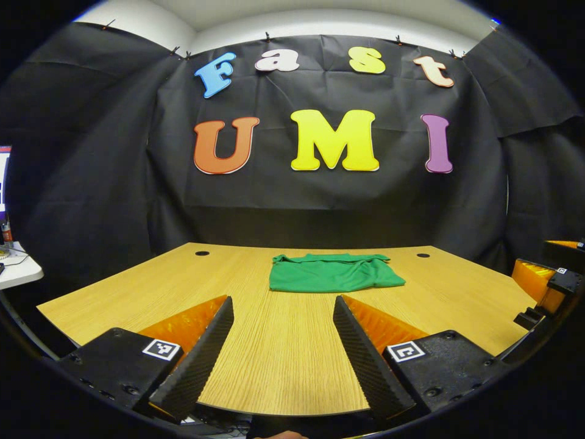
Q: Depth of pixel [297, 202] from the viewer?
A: 737 mm
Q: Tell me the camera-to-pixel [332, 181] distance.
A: 738 mm
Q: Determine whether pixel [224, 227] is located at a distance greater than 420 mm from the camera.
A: Yes
